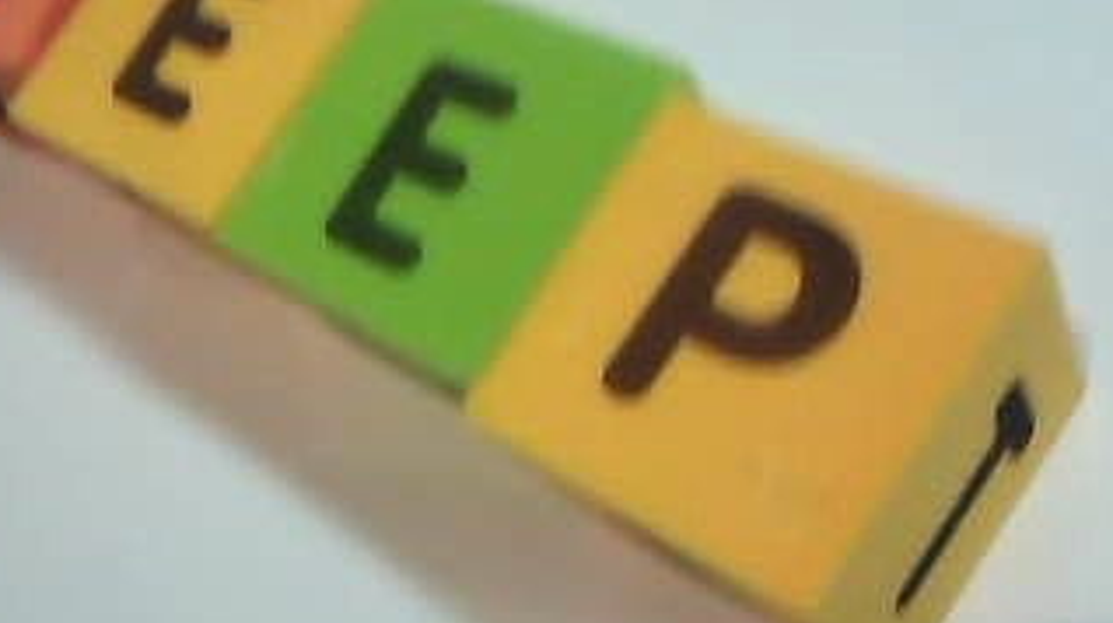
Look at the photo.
Across the image, toward the green cube at (x=439, y=166), which way does the yellow cube at (x=806, y=372) need to go? Left or right?
A. left B. right
A
In the image, to move the green cube at (x=439, y=166) to the yellow cube at (x=806, y=372), is the direction down or up?
A. down B. up
A
Suppose the fingers open to 9 cm. Is the yellow cube at (x=806, y=372) narrow enough to slip between them?
A. No B. Yes
B
